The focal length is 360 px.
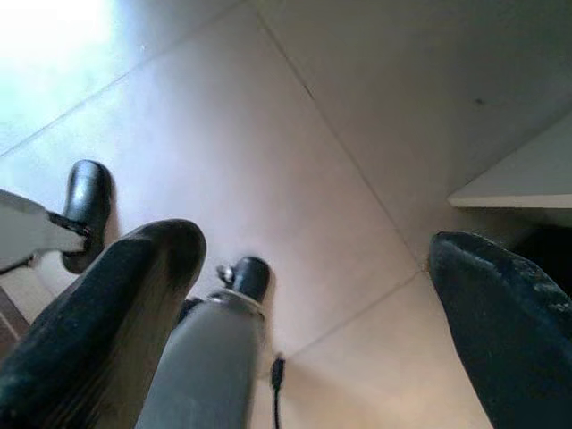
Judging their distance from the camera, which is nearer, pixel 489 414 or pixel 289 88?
pixel 489 414

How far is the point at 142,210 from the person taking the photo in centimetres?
62.6

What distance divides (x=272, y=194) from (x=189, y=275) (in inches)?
21.10

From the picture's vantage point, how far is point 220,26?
610mm

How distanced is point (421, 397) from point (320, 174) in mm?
444

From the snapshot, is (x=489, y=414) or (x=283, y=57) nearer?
(x=489, y=414)

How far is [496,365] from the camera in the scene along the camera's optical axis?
0.072 meters

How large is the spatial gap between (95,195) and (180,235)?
23.87 inches

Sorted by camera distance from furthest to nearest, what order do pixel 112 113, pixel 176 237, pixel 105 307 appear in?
pixel 112 113 > pixel 176 237 > pixel 105 307

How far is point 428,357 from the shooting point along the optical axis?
2.135 ft

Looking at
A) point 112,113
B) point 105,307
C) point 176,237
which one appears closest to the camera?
point 105,307

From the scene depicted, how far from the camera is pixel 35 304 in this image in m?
0.637

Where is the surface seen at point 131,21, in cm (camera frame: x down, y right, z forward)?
(-31.7, -26.0, 60.7)

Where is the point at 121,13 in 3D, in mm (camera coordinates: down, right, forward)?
(-330, -276, 606)

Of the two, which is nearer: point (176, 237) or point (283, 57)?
point (176, 237)

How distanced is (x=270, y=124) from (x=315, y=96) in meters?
0.091

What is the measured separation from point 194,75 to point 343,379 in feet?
1.955

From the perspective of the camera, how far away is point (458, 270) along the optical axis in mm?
84

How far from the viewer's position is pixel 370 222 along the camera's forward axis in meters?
0.638

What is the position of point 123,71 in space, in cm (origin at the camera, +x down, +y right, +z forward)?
(-23.3, -27.4, 60.9)

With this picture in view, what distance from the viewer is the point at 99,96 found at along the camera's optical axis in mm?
611

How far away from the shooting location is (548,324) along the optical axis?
0.195 ft

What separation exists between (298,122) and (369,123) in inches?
4.88
